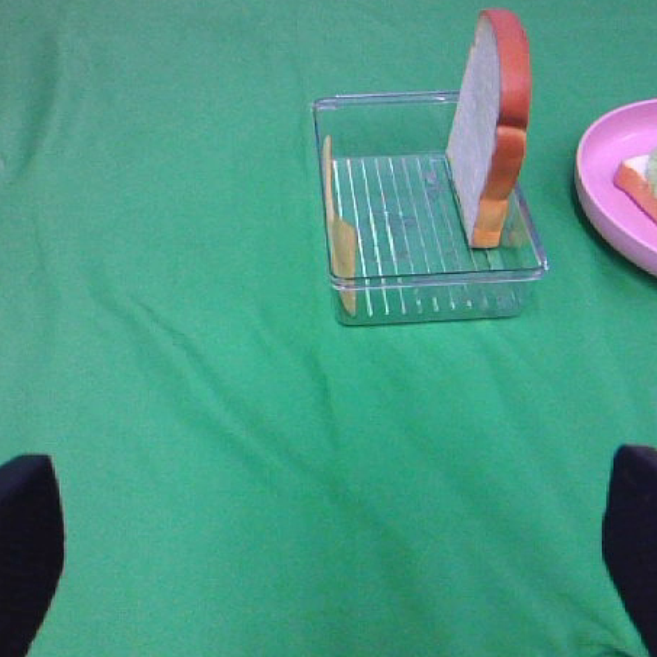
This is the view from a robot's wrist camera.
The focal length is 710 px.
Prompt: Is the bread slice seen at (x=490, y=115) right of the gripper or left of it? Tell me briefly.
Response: That's right.

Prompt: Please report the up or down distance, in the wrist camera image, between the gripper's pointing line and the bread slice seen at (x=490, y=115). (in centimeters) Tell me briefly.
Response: Nudge it 2.9 cm up.

